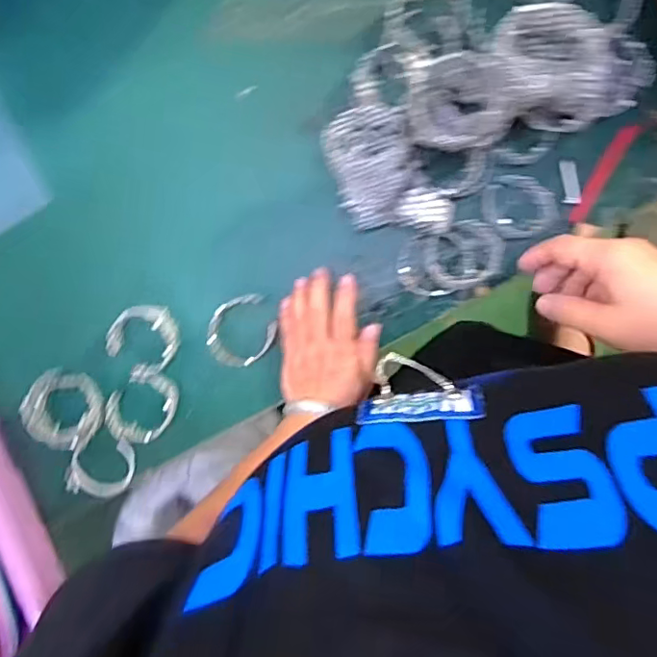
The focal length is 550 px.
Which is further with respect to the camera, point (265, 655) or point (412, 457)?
point (412, 457)

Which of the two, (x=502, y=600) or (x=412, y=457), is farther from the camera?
(x=412, y=457)

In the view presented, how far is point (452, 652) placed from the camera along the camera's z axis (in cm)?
16.5

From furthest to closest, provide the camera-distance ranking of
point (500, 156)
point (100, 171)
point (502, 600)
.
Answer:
point (100, 171) → point (500, 156) → point (502, 600)

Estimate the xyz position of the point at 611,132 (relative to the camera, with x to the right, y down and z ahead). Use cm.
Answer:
(25.8, -18.3, 48.5)

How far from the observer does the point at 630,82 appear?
1.508 feet

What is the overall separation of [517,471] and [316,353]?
1.036ft

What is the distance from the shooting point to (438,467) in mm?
209

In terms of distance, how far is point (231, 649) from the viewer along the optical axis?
0.178m

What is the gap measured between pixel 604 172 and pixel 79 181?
1.689ft

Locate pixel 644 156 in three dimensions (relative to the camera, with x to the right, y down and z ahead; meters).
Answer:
(0.287, -0.161, 0.487)

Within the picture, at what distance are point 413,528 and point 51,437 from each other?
0.459 meters

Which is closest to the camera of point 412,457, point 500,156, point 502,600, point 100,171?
point 502,600

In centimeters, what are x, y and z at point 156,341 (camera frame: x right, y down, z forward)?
(-17.4, 0.9, 55.2)

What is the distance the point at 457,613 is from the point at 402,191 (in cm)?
35.1

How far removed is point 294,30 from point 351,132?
147 millimetres

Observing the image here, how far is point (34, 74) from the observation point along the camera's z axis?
0.516 meters

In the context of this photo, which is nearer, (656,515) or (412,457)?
(656,515)

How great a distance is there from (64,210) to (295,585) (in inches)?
19.53

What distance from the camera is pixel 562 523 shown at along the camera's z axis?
18.2 centimetres

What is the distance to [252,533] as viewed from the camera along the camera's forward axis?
0.215 m

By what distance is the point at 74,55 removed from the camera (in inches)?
20.12

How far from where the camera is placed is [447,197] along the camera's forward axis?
1.497ft
